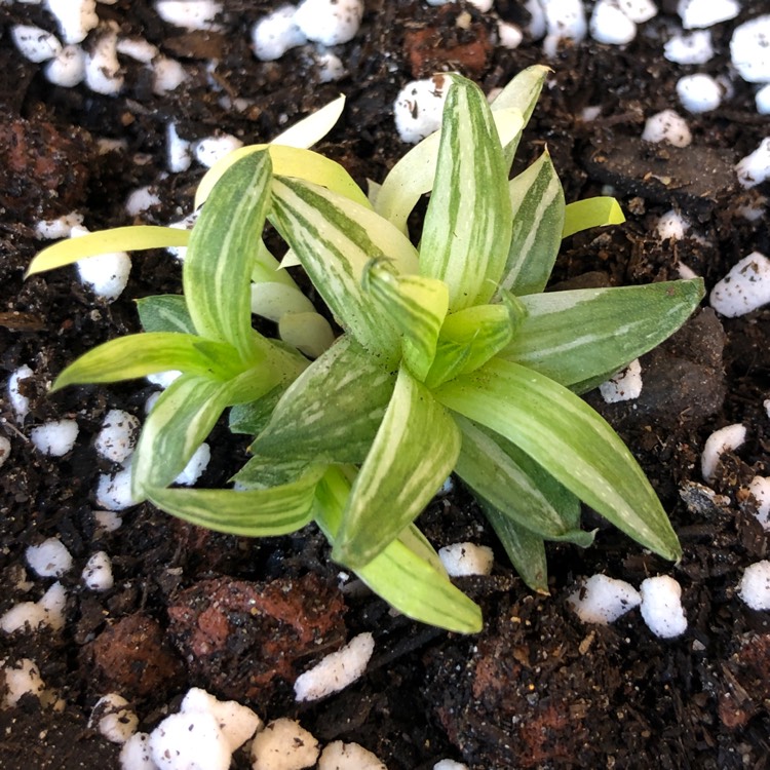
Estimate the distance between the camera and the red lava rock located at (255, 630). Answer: Maybe 105 millimetres.
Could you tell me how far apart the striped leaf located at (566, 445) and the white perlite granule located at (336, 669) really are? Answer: That's roughly 31 millimetres.
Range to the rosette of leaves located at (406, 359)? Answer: That's 97 millimetres.
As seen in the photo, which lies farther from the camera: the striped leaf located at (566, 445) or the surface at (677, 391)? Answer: The surface at (677, 391) is the farther one.
